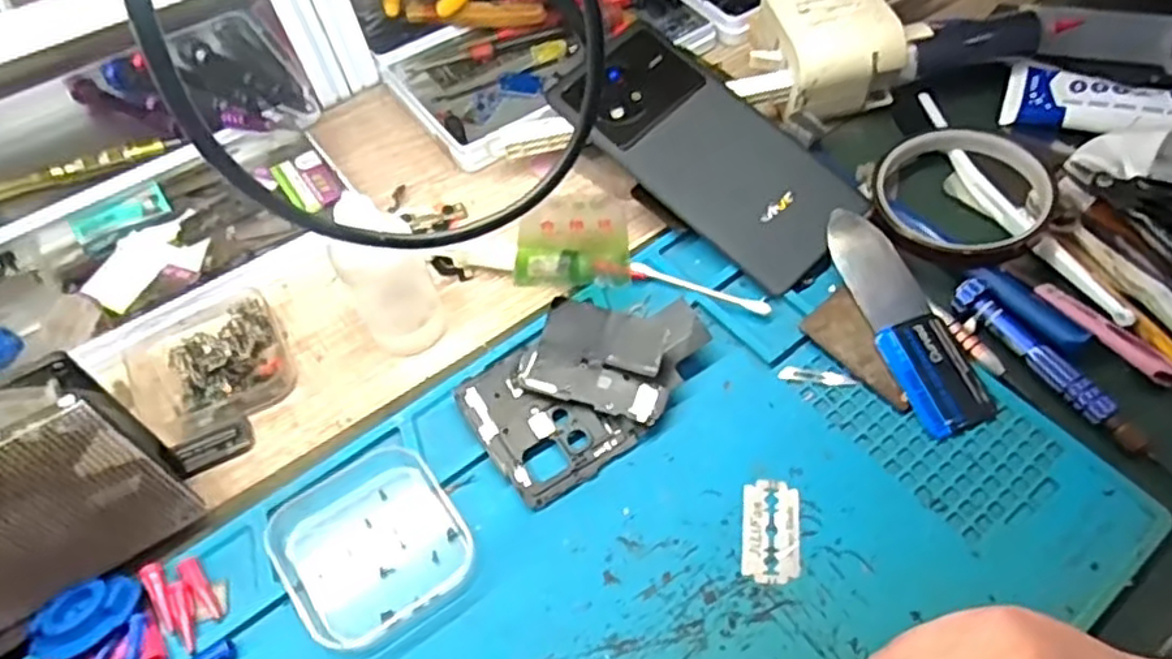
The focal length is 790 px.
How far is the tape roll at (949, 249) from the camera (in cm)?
39.4
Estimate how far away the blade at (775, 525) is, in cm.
31.1
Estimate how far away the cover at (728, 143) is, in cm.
39.9
